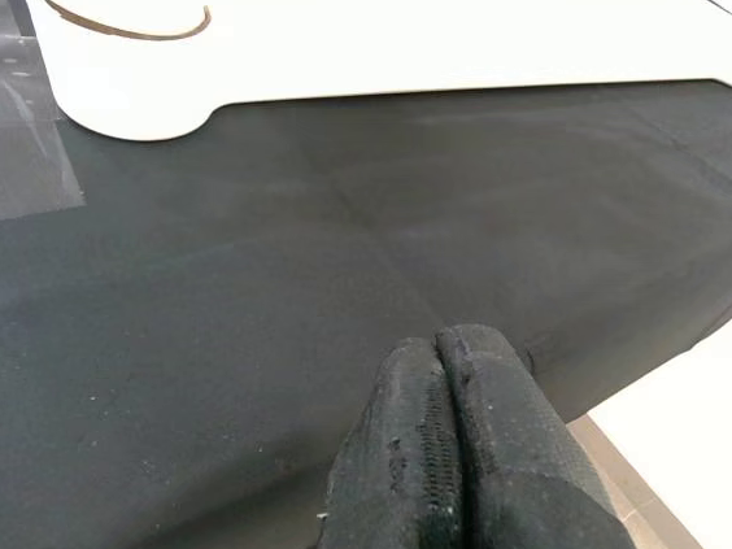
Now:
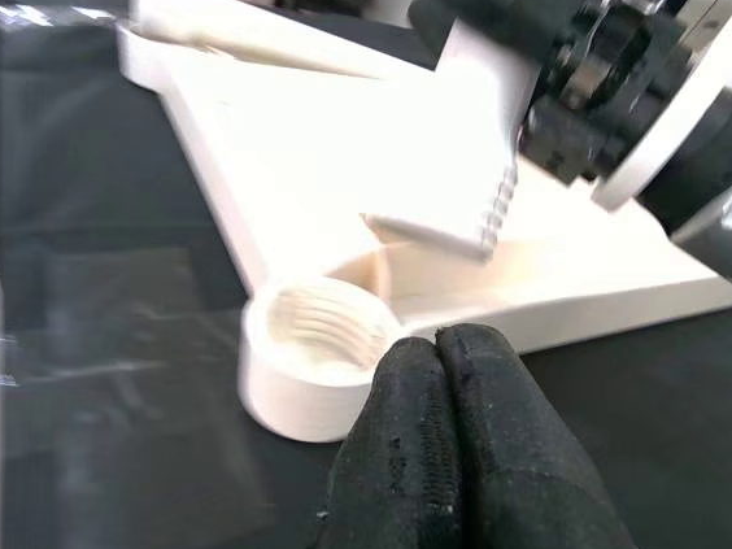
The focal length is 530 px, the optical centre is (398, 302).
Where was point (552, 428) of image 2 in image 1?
on the gripper
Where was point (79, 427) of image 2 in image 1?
out of view
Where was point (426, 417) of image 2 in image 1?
on the gripper
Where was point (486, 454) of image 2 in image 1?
on the gripper
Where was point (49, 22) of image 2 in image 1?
out of view
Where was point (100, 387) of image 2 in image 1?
out of view
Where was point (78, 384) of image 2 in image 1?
out of view
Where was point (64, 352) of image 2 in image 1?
out of view
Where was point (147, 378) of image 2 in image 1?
out of view
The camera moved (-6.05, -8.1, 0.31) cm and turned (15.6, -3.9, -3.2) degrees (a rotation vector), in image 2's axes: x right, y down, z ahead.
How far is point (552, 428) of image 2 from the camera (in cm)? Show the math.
Same point in image 1: it moves with the camera, so can't triangulate
Depth ≈ 6.7 cm
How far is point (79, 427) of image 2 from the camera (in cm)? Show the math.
Same point in image 1: out of view, so can't triangulate
Depth ≈ 17.6 cm
